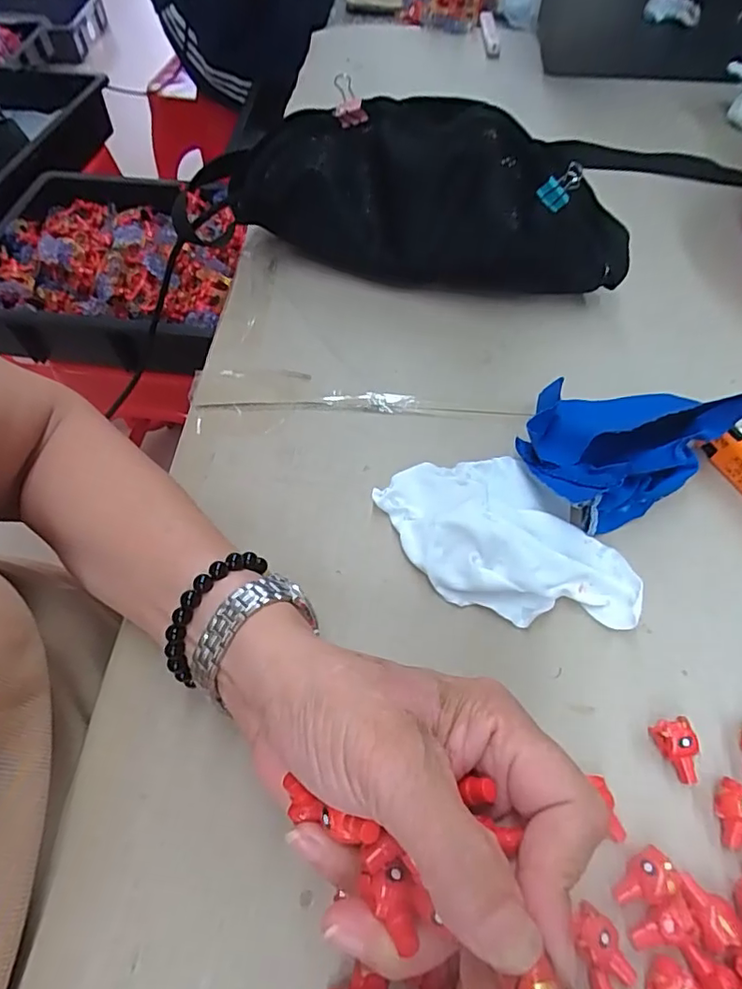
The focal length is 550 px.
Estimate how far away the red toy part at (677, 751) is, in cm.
24.2
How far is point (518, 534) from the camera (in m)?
0.271
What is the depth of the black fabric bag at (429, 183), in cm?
38.9
